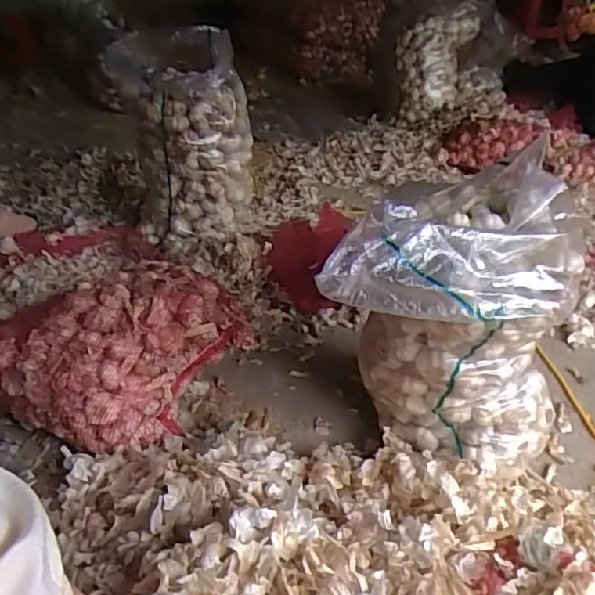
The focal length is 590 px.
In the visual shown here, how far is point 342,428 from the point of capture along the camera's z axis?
106.1 cm

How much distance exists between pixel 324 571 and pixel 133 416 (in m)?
0.39

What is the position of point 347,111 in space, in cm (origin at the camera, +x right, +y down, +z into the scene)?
(21.0, -77.3, 244.5)

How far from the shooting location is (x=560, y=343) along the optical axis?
4.354ft

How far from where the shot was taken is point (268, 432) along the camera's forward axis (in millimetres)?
1045

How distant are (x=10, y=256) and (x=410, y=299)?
92.5 centimetres

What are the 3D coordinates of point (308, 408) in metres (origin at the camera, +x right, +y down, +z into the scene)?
(0.020, 0.207, 1.099)

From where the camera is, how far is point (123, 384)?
92.8 centimetres

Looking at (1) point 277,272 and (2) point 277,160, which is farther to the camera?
(2) point 277,160

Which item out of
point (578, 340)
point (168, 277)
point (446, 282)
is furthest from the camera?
point (578, 340)

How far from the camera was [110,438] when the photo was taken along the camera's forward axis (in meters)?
0.93

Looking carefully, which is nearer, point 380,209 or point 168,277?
point 380,209

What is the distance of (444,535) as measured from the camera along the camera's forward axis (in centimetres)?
83.5

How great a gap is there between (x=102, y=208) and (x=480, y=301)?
3.939 ft

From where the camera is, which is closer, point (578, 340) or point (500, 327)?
point (500, 327)

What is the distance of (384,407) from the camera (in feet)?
3.30

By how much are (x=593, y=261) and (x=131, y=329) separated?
1.16 m

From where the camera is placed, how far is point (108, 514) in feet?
2.77

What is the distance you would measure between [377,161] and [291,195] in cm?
40.0

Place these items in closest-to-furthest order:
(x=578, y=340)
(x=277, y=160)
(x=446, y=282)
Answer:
(x=446, y=282)
(x=578, y=340)
(x=277, y=160)

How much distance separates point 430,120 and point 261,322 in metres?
1.23

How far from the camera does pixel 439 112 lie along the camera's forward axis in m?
2.15

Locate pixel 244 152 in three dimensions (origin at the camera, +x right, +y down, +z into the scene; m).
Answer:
(-0.125, -0.344, 1.394)
